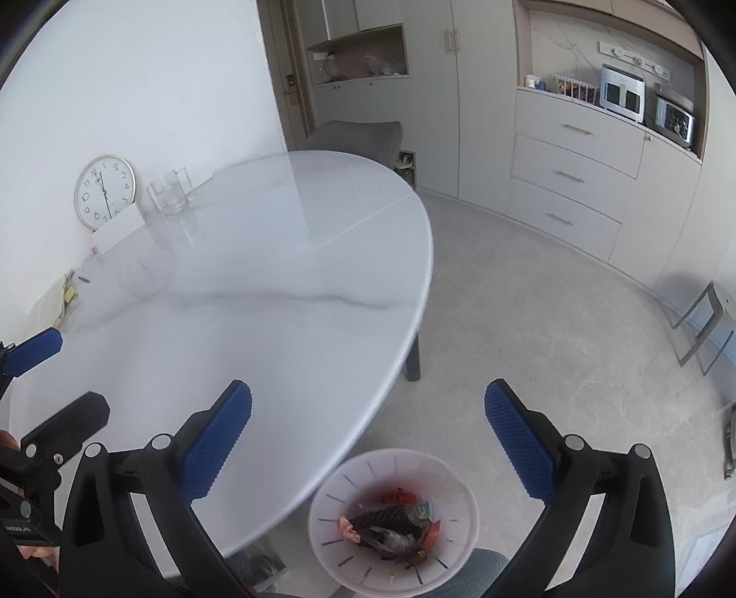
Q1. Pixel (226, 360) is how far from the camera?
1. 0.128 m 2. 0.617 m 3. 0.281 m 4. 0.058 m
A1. 3. 0.281 m

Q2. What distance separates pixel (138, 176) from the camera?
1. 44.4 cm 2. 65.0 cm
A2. 2. 65.0 cm

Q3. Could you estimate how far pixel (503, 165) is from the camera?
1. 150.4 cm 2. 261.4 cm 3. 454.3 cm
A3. 1. 150.4 cm

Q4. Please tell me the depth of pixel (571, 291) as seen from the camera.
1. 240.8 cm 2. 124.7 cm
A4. 2. 124.7 cm

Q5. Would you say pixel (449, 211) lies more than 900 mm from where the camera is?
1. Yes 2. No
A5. 1. Yes

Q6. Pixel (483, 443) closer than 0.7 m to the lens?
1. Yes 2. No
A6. 2. No

